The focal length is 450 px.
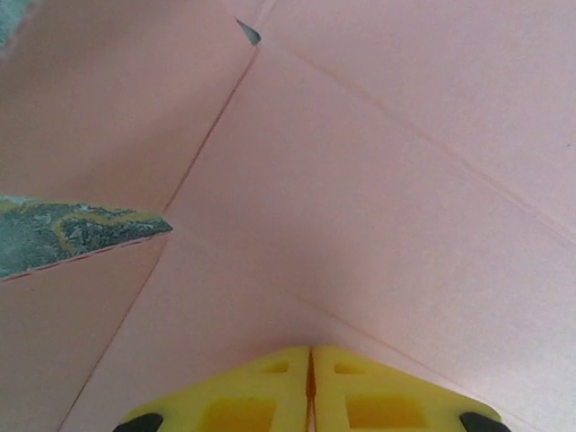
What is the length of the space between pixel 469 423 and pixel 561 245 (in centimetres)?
5.3

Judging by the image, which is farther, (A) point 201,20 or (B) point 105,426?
(B) point 105,426

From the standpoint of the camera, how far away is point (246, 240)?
90mm

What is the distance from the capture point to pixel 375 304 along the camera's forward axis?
94mm

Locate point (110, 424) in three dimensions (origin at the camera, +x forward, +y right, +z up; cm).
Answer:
(9.6, -3.8, -4.4)

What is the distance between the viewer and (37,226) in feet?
0.29

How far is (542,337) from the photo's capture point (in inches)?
3.83

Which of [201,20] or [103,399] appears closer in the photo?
[201,20]

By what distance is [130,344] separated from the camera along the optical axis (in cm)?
9.3

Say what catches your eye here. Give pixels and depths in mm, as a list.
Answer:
- pink card (445,158): 88 mm

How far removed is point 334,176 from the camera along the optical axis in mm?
88

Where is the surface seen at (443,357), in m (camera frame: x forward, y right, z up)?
(0.097, 0.034, -0.031)

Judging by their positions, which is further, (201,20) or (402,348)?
(402,348)

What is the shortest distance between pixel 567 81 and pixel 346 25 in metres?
0.05

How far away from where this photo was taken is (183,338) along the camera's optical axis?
0.305 ft

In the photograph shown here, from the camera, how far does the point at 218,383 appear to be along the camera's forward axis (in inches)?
2.91

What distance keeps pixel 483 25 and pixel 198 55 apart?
55 mm
